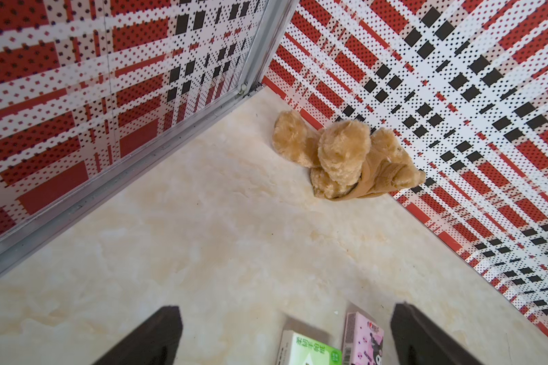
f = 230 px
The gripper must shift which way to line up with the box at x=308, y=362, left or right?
right

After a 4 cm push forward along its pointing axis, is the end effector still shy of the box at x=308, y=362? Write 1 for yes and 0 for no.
1

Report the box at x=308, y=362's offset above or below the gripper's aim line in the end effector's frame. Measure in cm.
down by 19.8

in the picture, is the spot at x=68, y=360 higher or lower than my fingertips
lower

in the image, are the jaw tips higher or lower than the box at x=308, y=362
higher

